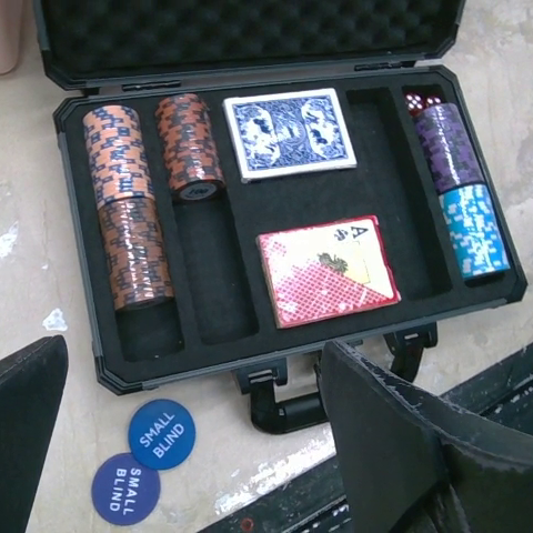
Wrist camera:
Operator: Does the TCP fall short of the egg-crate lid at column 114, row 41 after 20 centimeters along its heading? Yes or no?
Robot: yes
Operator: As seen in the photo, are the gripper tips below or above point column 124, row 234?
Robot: below
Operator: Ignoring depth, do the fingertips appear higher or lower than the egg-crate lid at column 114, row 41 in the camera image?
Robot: lower
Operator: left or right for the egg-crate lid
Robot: left
